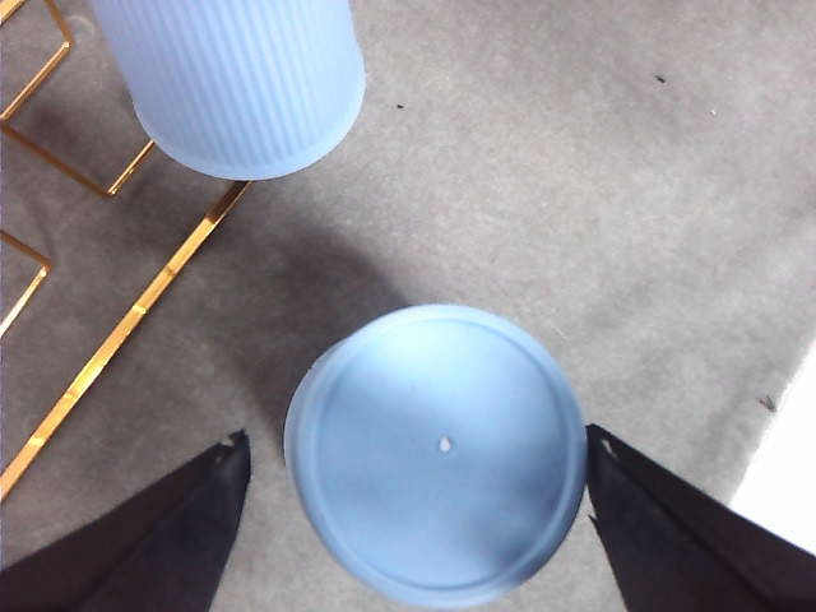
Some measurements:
Where does the blue ribbed cup near 247,88 sit, left or right, with respect to the gripper?
Left

What vertical correction in the tool frame aligns the tool tip with the blue ribbed cup near 247,88?
7.1 cm up

